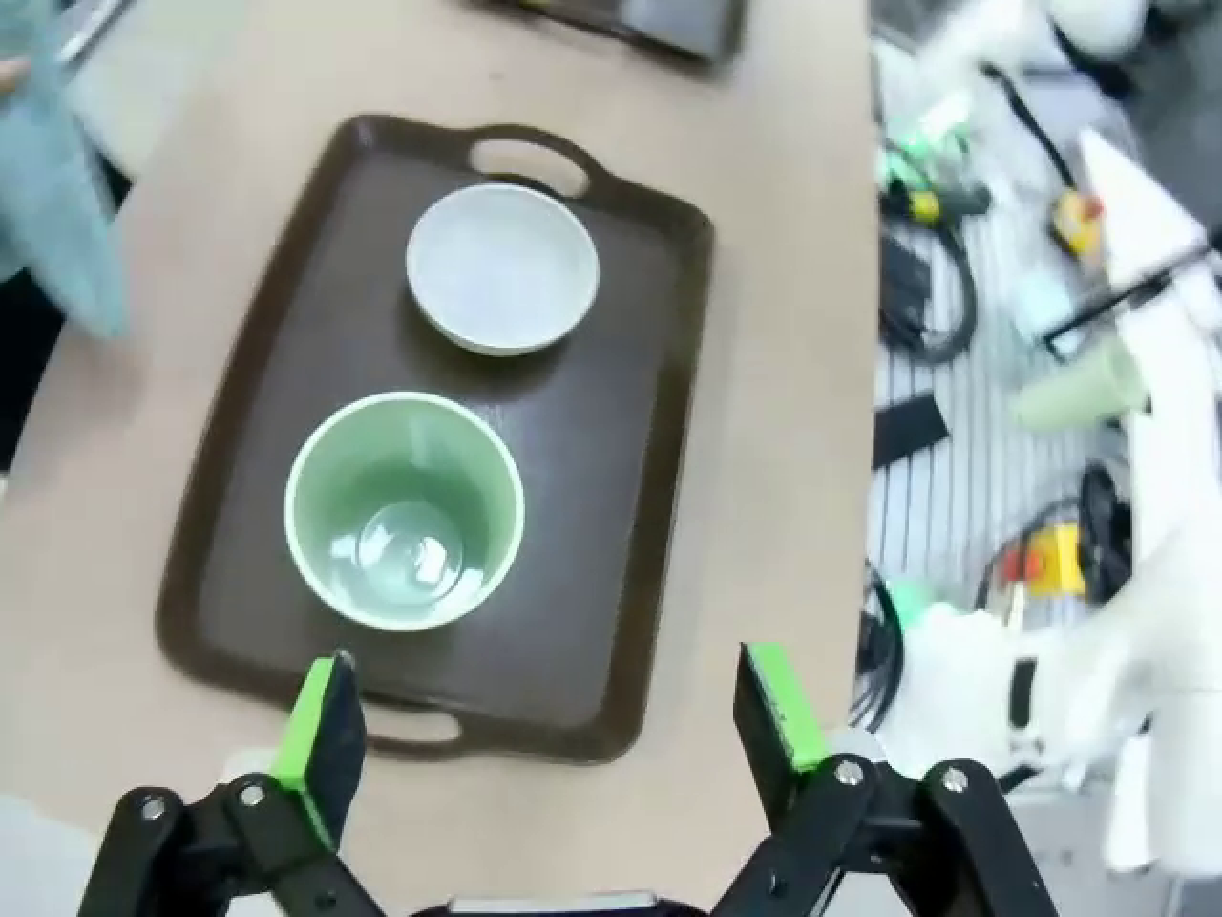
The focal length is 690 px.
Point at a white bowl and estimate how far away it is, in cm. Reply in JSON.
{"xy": [503, 262], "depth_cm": 44.4}
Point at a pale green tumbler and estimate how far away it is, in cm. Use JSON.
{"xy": [405, 507], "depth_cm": 39.6}
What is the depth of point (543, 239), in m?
0.434
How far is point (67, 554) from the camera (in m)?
0.342
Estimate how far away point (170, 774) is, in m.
0.329
